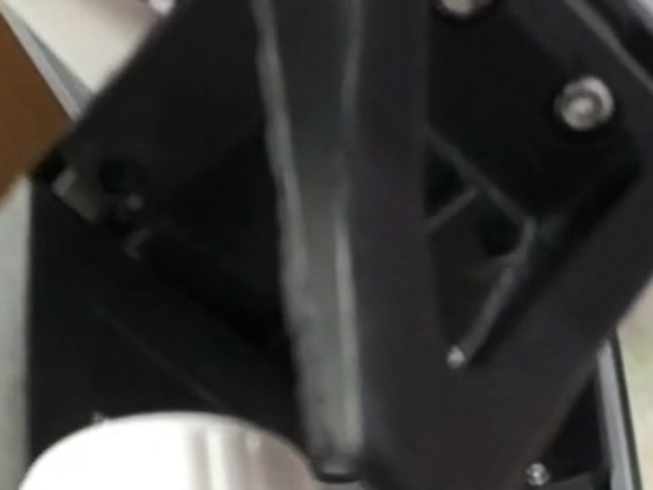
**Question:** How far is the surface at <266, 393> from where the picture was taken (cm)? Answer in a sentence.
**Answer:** I'd say 16.9 centimetres.

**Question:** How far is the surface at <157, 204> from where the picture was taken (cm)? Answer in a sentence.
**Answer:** I'd say 15.8 centimetres.

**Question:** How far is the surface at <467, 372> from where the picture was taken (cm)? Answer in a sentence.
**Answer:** I'd say 9.8 centimetres.

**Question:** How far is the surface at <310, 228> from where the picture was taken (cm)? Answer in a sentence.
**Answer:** I'd say 9.8 centimetres.

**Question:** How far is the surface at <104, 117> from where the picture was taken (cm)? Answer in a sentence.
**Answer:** I'd say 15.0 centimetres.

